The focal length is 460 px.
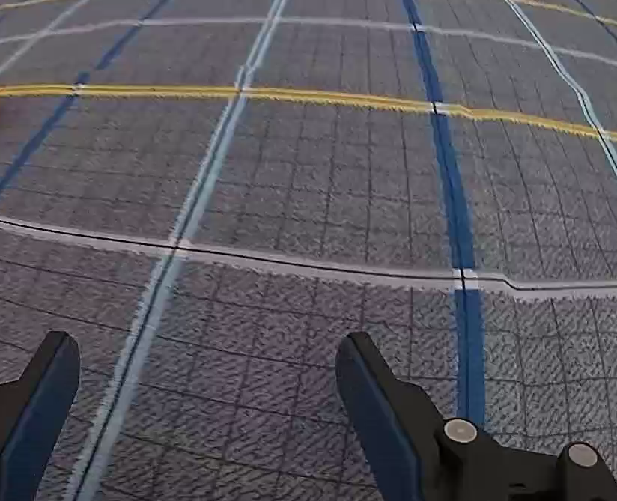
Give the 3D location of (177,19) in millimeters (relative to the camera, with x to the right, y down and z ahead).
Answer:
(-94, -177, 311)

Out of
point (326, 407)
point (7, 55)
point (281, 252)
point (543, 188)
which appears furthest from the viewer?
point (7, 55)

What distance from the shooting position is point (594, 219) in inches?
6.97

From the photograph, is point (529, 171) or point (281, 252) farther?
point (529, 171)

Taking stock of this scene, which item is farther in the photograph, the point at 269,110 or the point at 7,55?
the point at 7,55

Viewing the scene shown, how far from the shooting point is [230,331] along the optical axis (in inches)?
5.69

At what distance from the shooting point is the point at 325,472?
0.380 feet

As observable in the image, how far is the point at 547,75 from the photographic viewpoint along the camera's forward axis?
26.0 cm

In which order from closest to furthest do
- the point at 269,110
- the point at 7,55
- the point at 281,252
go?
the point at 281,252, the point at 269,110, the point at 7,55

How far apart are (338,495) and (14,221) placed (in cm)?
17.1

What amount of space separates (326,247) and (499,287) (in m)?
0.065

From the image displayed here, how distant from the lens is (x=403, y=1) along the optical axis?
332mm

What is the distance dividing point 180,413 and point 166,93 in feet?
0.591

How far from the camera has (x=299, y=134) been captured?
21.1cm

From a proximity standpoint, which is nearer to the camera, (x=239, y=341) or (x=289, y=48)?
(x=239, y=341)

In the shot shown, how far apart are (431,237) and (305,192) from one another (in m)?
0.054

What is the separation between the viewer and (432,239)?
0.559 ft

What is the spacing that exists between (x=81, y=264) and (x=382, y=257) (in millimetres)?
111

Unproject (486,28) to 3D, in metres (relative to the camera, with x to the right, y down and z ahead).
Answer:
(0.143, -0.161, 0.303)

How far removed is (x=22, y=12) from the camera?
37.4cm

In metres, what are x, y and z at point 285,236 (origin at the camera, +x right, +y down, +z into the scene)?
(-0.008, -0.005, 0.170)

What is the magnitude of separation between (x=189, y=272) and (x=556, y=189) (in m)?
0.163

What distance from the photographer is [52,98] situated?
0.240 meters
